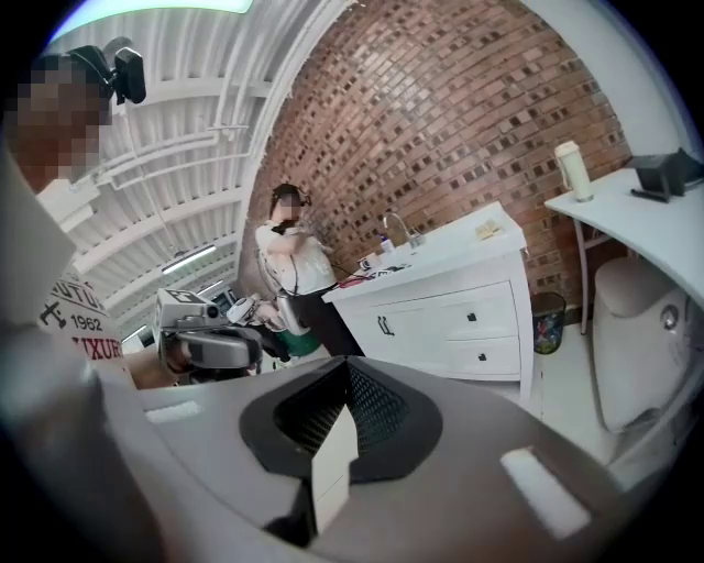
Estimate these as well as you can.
- Compute the depth of the spot at pixel x=498, y=224 in camera coordinates. Use m. Just the number.
= 0.465
- Can you tell how far the spot at pixel x=385, y=383 is from the camera? Use m. Just the number.
= 0.065
- How far from the camera would you say the spot at pixel x=388, y=207 is? Use m. Just the number.
= 1.061
- Now determine: the spot at pixel x=256, y=213 or the spot at pixel x=409, y=356, which is farther from the camera?
= spot at pixel x=256, y=213
- How far does the spot at pixel x=386, y=266 lie from the point of view of this shot? Use m. Just the number.
= 1.109
